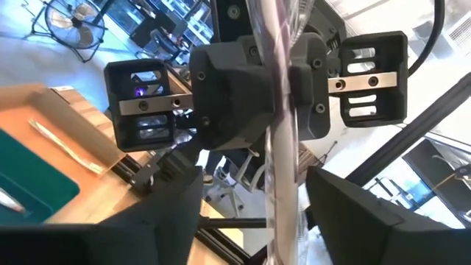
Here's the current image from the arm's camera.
Vertical misalignment, gripper frame, to the toothbrush near (282, 154): how much and which way?
Options: up 2.0 centimeters | down 2.0 centimeters
up 2.0 centimeters
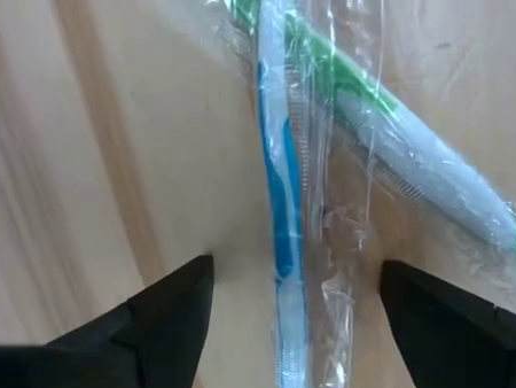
Vertical misalignment, gripper frame, to the green toothbrush near (414, 161): how much and which way?
Options: down 3.4 centimeters | up 3.4 centimeters
up 3.4 centimeters
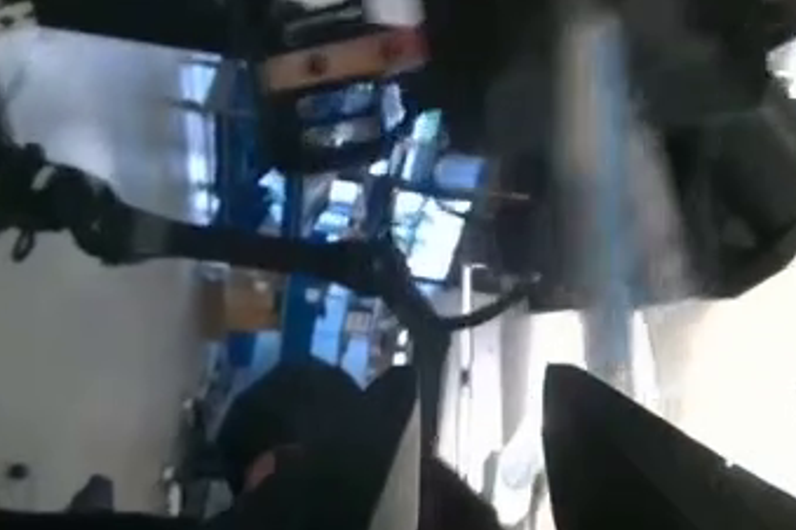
Vertical misalignment, gripper frame, to the brush near (599, 141): how much and which way?
Options: up 3.2 centimeters | down 3.2 centimeters
up 3.2 centimeters
